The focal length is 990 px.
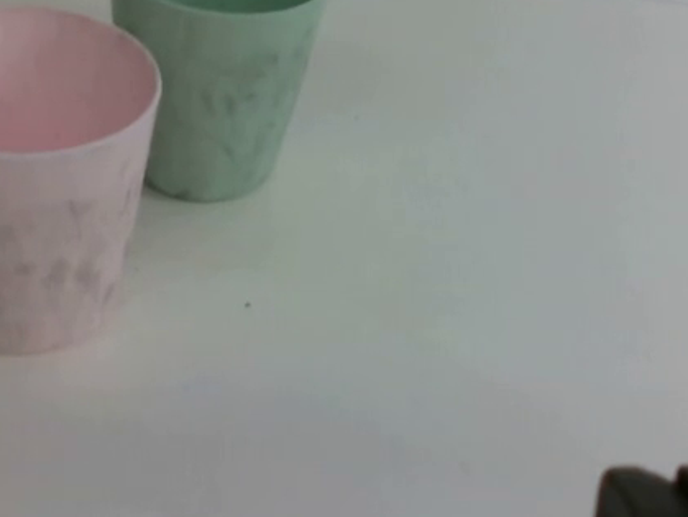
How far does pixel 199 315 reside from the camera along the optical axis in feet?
1.118

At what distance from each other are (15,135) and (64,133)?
0.016 m

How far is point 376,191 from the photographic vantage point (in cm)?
41.7

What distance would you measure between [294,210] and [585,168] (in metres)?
0.146

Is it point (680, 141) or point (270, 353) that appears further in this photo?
point (680, 141)

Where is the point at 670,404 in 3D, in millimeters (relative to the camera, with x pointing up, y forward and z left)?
(-51, 357, -113)

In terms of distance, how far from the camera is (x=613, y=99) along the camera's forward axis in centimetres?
51.8

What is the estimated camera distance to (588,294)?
39.4 centimetres

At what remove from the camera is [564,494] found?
316 mm

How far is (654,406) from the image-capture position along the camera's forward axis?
1.162ft

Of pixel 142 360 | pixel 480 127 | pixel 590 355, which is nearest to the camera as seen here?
pixel 142 360

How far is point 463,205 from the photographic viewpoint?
16.60 inches

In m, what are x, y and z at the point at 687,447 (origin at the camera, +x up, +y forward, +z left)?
(-0.063, 0.343, -0.114)

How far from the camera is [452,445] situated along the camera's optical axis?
0.321 metres

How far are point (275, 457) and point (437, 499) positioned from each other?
5.1 centimetres

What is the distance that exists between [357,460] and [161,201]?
136 millimetres

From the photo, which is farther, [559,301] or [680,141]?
[680,141]

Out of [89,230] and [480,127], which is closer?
[89,230]

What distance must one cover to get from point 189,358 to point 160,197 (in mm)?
86

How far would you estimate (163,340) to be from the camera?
0.329 m

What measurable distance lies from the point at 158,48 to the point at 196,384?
11.3cm

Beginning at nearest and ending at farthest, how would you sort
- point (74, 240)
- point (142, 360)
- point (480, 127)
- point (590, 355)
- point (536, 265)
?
point (74, 240)
point (142, 360)
point (590, 355)
point (536, 265)
point (480, 127)

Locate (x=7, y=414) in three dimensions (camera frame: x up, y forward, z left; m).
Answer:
(-0.047, 0.293, 0.101)
